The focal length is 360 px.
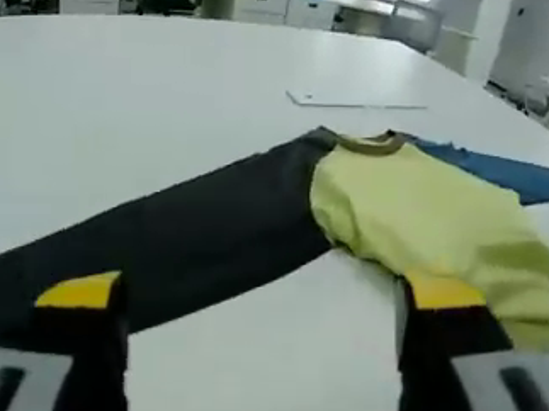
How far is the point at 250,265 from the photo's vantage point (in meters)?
0.274

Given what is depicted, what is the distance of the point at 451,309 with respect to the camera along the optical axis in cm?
9.4

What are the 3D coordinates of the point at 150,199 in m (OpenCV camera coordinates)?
(-0.109, -0.003, 0.306)

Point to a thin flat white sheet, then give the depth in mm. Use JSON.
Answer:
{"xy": [352, 97], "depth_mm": 616}

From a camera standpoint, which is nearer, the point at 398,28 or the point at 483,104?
the point at 483,104

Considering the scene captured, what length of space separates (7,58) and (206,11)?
2.258 metres

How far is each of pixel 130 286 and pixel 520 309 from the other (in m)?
0.295

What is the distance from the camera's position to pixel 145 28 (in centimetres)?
75.5

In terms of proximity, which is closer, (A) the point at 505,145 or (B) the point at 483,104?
(A) the point at 505,145

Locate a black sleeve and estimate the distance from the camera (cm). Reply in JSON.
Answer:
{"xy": [157, 248], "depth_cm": 26.5}

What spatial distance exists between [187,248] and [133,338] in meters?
0.088

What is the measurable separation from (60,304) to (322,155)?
353 mm

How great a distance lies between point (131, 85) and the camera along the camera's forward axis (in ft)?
1.596

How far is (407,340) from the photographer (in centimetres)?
10.0

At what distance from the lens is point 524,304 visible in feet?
0.755

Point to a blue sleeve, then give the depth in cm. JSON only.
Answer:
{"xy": [505, 172], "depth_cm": 48.9}

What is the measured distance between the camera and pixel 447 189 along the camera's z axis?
401 millimetres

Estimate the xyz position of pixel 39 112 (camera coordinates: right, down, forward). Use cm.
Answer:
(-29.5, -10.4, 37.3)

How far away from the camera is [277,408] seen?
0.629ft

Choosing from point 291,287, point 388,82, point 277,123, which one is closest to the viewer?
point 291,287
